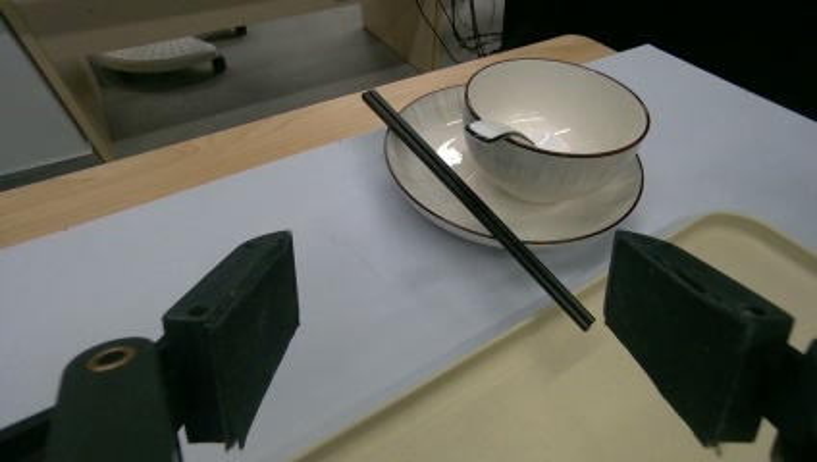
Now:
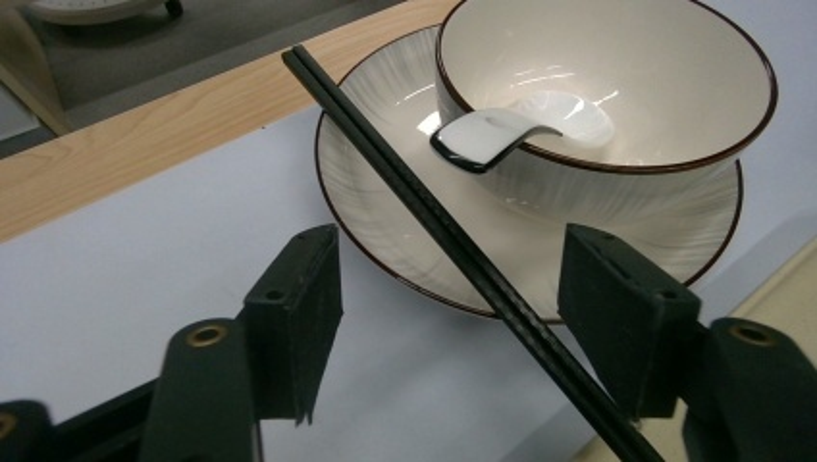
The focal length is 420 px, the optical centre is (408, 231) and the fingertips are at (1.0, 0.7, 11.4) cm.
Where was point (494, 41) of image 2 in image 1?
[498, 94]
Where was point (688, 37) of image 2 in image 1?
[607, 95]
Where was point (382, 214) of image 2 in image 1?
[422, 191]
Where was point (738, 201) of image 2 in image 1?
[640, 191]
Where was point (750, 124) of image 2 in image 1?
[635, 134]
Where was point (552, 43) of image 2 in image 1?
[532, 99]
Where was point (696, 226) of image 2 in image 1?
[615, 208]
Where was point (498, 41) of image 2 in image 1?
[501, 96]
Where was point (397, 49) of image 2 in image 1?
[435, 97]
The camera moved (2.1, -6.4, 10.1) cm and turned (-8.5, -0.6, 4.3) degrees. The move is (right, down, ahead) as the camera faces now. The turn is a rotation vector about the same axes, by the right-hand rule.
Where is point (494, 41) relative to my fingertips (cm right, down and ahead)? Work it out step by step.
In image 1: (498, 94)
Lens distortion: small
With the camera's turn undone = (498, 94) rotated by (8.5, 0.6, -4.3) degrees = (495, 13)
Disparity in y = 13 - 41 = -28 px
Pixels from centre = 13 - 231 = -218 px
Depth = (focal length · move down - pixels from centre · move ahead) / disparity = (420 · (-6.4) - (-218) · 10.1) / (-28) = (-2688 - (-2201.8)) / (-28) = -486.2 / (-28) = 17.4 cm
Right of the camera = (x - centre x) · depth / focal length = (494 - 408) · 17.4 / 420 = 3.6 cm
Down from the camera = (y - centre y) · depth / focal length = (41 - 231) · 17.4 / 420 = -7.9 cm
Offset = (right, down, depth) - fingertips = (3.6, -7.9, 17.4) - (1.0, 0.7, 11.4) = (2.6, -8.6, 6.0) cm
Between the fingers? no
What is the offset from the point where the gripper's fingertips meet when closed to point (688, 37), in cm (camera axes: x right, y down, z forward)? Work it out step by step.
In image 1: (607, 95)
Lens distortion: small
With the camera's turn undone = (607, 95) rotated by (8.5, 0.6, -4.3) degrees = (612, 5)
Disparity in x = 612 - 688 = -76 px
Pixels from centre = 612 - 408 = 204 px
Depth = (focal length · move right - pixels from centre · move ahead) / disparity = (420 · 2.1 - 204 · 10.1) / (-76) = (882 - 2060.4) / (-76) = -1178.4 / (-76) = 15.5 cm
Right of the camera ≈ 10.5 cm
Down from the camera ≈ -7.3 cm
Offset = (right, down, depth) - fingertips = (10.5, -7.3, 15.5) - (1.0, 0.7, 11.4) = (9.5, -8.0, 4.1) cm
Between the fingers? no
